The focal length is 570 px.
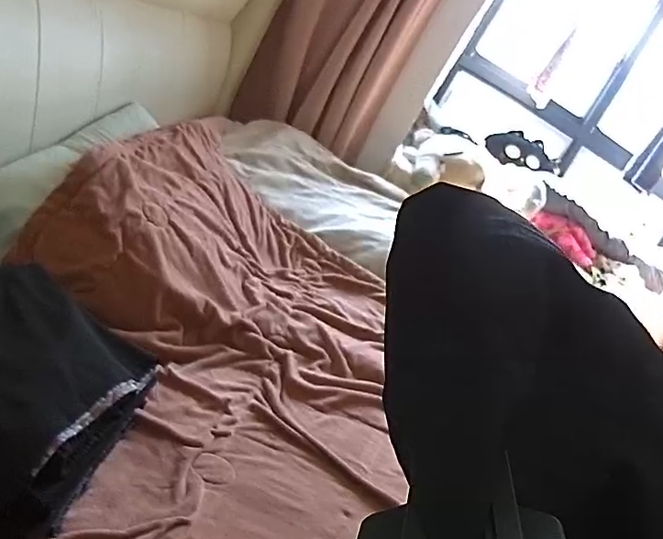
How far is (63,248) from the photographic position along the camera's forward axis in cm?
72.8

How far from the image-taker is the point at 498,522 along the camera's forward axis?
8.5 centimetres

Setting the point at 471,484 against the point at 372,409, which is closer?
the point at 471,484

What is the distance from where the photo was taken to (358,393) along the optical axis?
0.906 meters

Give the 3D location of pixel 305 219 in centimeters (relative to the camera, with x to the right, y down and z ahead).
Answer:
(-6.3, -12.0, 136.1)

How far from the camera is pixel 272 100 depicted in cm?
186.9

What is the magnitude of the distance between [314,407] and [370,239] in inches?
25.00

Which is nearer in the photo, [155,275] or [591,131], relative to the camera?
[155,275]

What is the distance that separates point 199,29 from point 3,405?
1319mm

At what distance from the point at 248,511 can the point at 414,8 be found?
1.638m

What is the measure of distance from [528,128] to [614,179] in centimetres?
54.2

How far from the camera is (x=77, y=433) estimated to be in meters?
0.447

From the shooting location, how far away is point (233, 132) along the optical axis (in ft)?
5.162

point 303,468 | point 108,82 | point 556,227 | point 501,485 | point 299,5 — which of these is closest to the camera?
point 501,485

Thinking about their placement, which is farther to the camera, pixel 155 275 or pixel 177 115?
pixel 177 115

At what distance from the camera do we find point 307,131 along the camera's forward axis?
6.171ft

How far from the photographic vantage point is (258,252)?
1.171 metres

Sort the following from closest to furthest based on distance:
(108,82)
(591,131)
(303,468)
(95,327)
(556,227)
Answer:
(95,327) < (303,468) < (108,82) < (556,227) < (591,131)

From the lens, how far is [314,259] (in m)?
1.267

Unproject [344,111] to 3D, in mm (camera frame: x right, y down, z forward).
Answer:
(29, -531, 1856)

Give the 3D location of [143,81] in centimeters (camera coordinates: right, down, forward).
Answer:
(-44.9, -43.3, 121.1)

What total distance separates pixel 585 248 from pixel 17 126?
6.570 ft

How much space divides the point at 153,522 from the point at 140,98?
100.0cm
